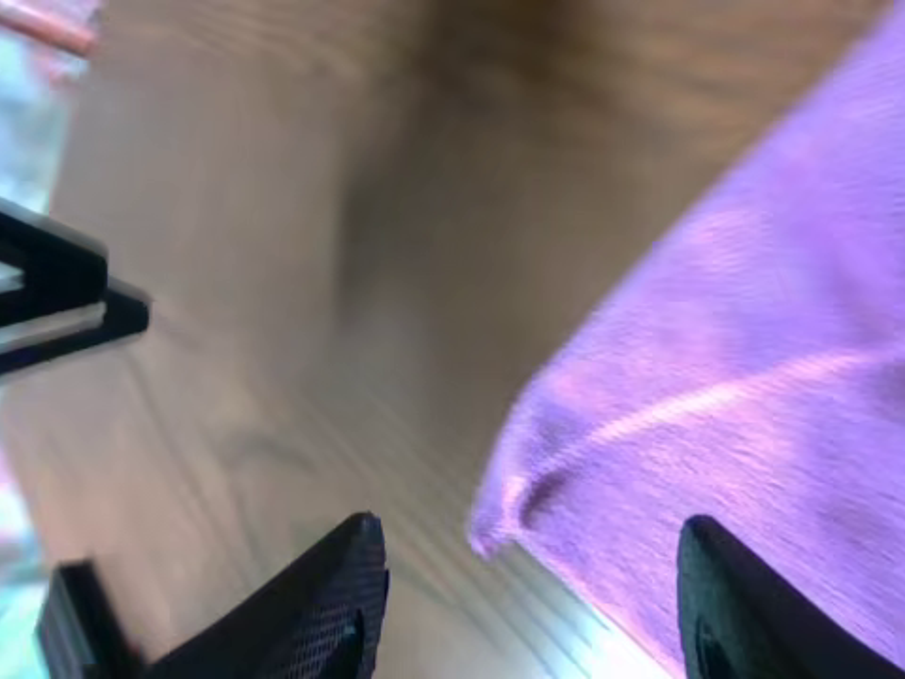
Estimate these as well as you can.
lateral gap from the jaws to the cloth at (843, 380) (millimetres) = 81 to the right
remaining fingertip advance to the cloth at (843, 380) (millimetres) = 67
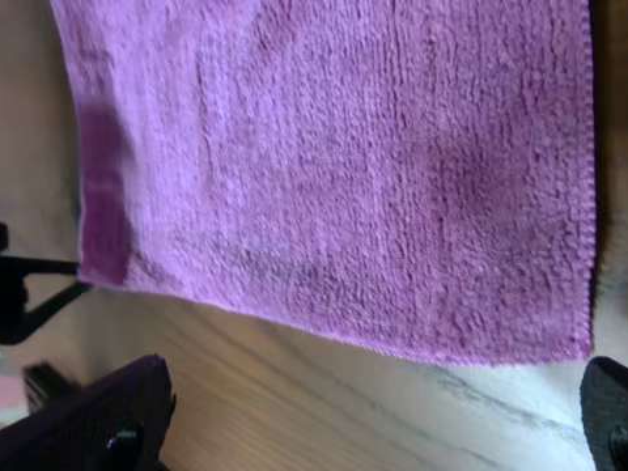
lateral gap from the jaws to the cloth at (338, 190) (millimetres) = 12 to the left
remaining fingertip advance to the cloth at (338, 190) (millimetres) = 76
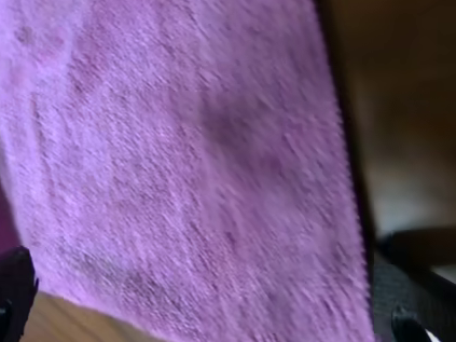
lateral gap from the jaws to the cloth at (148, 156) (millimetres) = 21 to the left
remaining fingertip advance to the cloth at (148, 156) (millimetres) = 56
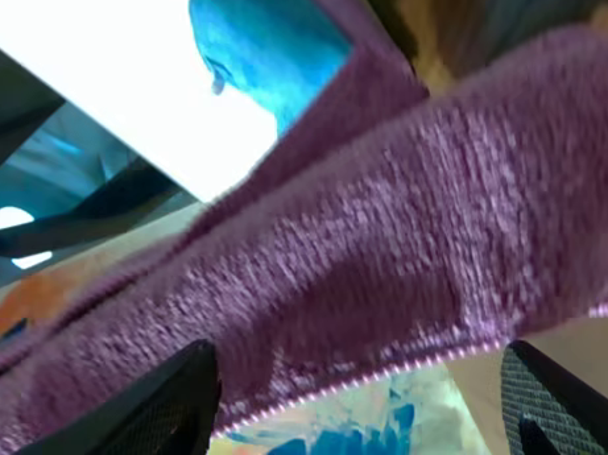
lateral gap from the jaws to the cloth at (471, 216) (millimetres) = 31 to the right
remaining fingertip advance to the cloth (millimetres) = 33
